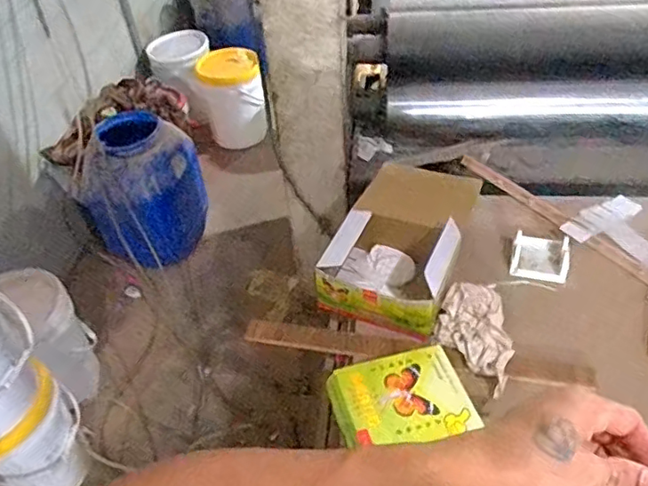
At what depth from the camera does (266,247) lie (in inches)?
86.28

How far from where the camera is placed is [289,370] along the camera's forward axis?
1.827 m

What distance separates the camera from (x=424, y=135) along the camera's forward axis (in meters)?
1.688

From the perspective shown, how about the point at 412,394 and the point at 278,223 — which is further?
the point at 278,223

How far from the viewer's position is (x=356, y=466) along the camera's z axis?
35.7cm

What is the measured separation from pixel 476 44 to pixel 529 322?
2.813ft

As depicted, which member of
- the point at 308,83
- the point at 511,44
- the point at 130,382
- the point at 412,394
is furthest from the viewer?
the point at 130,382

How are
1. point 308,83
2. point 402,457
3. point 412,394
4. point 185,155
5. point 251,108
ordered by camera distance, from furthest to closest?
point 251,108 > point 185,155 > point 308,83 > point 412,394 > point 402,457

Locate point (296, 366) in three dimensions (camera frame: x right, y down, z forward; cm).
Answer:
(-8.8, 39.6, 182.2)

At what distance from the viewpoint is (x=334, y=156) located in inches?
61.32

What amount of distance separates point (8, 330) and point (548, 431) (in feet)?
4.113

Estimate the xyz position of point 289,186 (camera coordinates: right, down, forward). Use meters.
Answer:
(-0.102, -0.167, 1.681)

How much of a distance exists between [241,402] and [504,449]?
1618mm

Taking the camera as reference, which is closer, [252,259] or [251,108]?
[252,259]

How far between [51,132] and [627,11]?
1924mm

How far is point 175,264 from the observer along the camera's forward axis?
2288 millimetres

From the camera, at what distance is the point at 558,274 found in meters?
1.182

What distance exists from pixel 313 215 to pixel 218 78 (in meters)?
1.200

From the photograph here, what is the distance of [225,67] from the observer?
2.679 m

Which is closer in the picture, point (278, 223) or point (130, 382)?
point (130, 382)

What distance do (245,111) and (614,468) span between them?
99.36 inches

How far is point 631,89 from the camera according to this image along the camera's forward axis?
160.6cm

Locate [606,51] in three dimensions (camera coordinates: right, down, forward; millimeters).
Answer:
(783, -529, 1589)
